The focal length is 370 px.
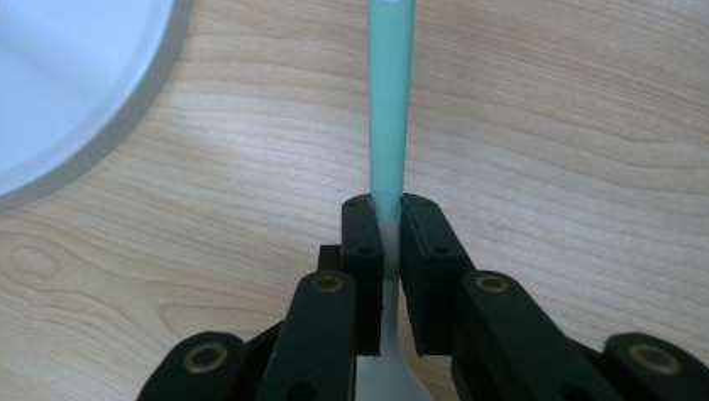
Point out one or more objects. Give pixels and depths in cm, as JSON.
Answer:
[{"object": "utensil", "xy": [390, 100], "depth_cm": 8.5}]

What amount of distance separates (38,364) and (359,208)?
0.531 feet

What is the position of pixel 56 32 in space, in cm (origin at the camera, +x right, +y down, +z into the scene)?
(-14.0, -7.9, 17.2)

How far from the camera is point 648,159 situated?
0.456 ft

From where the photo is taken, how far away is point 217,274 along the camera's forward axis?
0.499ft

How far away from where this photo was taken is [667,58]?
0.14 meters

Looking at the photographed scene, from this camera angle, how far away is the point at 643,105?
0.14 m

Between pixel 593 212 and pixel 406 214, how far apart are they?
90mm

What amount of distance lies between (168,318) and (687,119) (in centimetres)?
22.0

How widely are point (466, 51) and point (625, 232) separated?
0.310 feet

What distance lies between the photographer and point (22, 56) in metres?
0.17

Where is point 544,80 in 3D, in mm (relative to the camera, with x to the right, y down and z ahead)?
(77, -49, 149)

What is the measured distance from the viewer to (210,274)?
0.15 meters

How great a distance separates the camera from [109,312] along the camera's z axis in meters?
0.15

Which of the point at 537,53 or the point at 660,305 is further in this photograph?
the point at 537,53

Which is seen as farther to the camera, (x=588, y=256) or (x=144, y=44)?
(x=144, y=44)

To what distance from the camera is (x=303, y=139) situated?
15.8cm
